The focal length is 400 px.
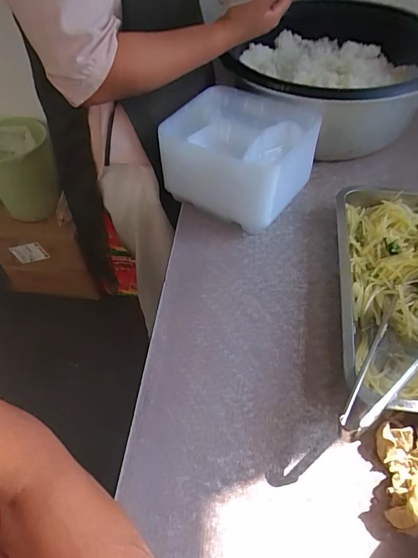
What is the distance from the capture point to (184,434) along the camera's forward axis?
46.4 cm

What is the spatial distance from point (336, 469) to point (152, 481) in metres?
0.47

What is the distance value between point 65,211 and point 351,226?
1.00 m

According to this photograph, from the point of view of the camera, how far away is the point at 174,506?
1.357 ft

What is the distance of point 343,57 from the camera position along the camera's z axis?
2.551 feet

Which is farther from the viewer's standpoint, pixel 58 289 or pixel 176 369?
pixel 58 289

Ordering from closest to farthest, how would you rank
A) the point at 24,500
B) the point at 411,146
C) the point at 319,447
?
the point at 24,500 → the point at 319,447 → the point at 411,146

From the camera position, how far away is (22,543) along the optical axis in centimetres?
23.9

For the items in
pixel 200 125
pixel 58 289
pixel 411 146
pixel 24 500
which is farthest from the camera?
pixel 58 289

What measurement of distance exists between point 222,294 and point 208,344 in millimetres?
85

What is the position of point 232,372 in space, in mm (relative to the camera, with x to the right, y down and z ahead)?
(30, 120, 513)

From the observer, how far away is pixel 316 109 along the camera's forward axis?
0.64 m

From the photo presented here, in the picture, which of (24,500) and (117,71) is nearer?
(24,500)

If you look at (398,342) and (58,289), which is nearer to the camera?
(398,342)

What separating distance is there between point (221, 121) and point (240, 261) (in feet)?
0.71

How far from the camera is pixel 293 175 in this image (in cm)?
62.8

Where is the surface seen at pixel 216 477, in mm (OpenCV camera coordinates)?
(9, 219, 431)

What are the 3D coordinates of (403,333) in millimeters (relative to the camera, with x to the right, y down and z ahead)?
(257, 73, 535)

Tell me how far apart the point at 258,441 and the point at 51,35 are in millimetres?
558

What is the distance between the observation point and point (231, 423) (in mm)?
469

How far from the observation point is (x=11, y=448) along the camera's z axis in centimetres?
23.1

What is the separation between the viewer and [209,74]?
62.5cm

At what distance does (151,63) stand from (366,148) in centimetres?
40.2
